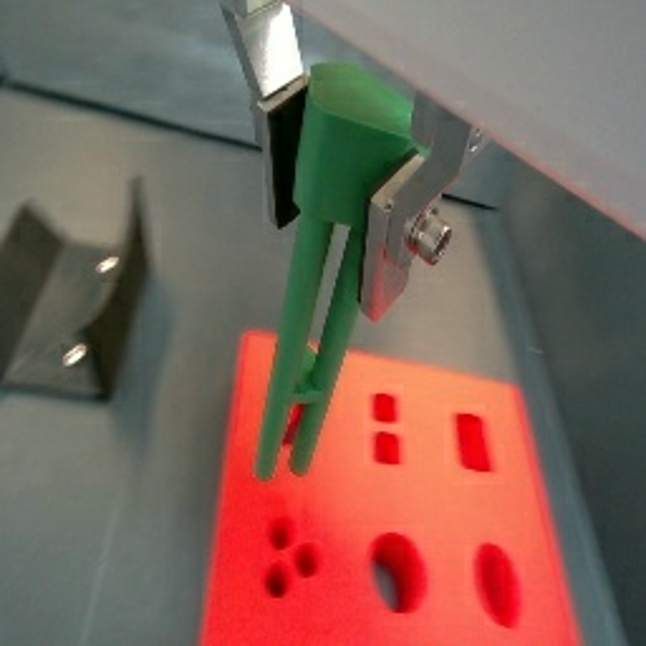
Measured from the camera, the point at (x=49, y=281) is 34.2 centimeters away.
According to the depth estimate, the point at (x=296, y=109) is 13.1 centimeters from the camera.
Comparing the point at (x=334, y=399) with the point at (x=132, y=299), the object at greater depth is the point at (x=132, y=299).
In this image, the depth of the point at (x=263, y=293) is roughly 39.1 centimeters.
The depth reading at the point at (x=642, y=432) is 31.8 centimeters.
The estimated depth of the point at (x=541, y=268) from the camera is 44.4 centimeters.
